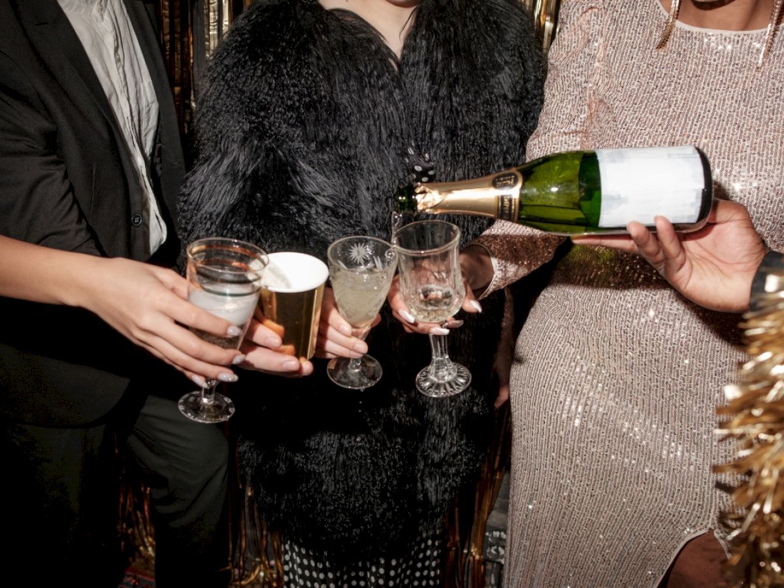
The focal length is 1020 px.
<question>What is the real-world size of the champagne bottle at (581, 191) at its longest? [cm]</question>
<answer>29.7</answer>
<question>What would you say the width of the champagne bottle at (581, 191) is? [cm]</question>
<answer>7.5</answer>
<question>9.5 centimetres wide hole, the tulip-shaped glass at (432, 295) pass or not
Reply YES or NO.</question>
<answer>YES</answer>
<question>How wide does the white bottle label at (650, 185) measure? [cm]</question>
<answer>8.9</answer>
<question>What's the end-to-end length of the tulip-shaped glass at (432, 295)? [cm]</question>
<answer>17.1</answer>
